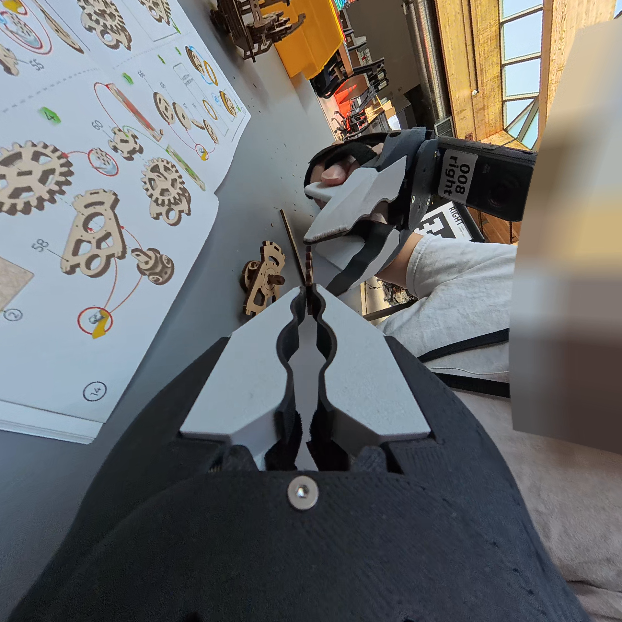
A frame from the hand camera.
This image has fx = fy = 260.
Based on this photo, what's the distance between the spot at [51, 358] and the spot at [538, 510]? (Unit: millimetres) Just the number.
351
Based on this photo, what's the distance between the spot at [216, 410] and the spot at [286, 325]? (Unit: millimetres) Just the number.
41
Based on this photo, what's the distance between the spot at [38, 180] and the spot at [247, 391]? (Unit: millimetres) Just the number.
96
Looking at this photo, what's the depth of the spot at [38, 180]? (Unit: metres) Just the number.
0.084
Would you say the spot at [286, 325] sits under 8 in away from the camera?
yes
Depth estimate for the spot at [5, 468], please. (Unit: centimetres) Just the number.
6.9
